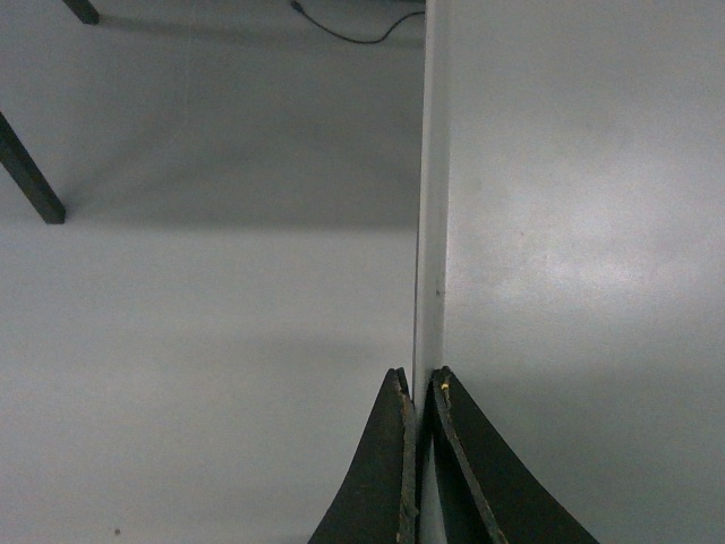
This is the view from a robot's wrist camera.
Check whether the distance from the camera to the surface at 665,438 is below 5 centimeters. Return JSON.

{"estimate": false}

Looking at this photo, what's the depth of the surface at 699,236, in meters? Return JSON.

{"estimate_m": 0.117}

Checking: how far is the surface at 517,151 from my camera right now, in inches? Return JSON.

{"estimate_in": 4.6}

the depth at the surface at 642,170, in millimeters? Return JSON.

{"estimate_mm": 119}

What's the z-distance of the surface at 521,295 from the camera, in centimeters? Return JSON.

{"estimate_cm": 10.9}

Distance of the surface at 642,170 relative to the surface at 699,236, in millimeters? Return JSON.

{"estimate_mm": 22}

